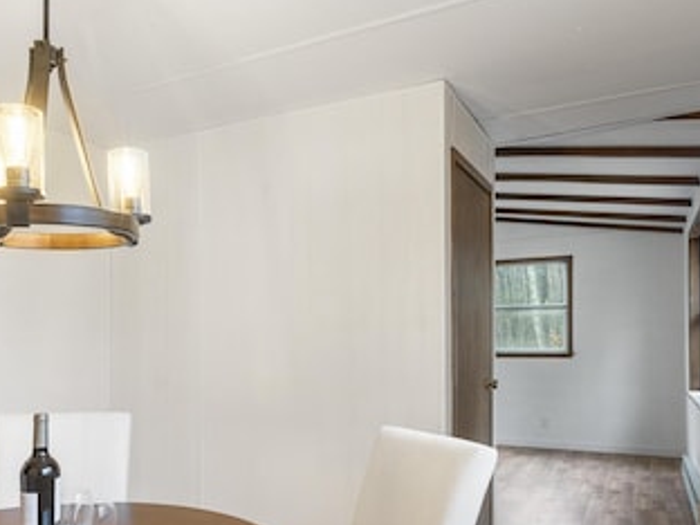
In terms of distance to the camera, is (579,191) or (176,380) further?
(579,191)

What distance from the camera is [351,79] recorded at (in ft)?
9.98

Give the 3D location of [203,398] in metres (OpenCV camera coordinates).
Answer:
(-0.77, 0.70, 3.43)

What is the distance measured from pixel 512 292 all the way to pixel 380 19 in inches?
244

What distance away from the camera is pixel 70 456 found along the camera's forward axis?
2192 mm

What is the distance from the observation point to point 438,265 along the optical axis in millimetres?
3016

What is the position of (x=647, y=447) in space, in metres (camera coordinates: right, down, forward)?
(3.03, 1.95, 7.41)

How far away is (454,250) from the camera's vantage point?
3167mm

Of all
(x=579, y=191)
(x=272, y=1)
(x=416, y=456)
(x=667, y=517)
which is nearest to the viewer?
(x=416, y=456)

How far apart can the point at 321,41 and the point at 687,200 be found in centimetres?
453

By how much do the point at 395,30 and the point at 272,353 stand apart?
5.02 ft

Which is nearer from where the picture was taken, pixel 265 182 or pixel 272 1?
pixel 272 1

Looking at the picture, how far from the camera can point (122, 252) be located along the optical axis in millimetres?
3753

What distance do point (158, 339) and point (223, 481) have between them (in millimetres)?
836

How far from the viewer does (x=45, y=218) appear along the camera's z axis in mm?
1459

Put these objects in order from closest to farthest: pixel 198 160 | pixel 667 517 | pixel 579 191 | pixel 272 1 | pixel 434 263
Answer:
pixel 272 1
pixel 434 263
pixel 198 160
pixel 667 517
pixel 579 191

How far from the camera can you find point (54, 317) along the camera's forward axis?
3384 millimetres

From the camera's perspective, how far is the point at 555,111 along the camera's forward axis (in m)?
3.46

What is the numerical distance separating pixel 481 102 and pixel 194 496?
2.37m

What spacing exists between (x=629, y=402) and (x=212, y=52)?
251 inches

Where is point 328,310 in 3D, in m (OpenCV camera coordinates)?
(-0.11, 0.23, 3.21)

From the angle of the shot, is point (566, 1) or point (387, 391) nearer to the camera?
point (566, 1)
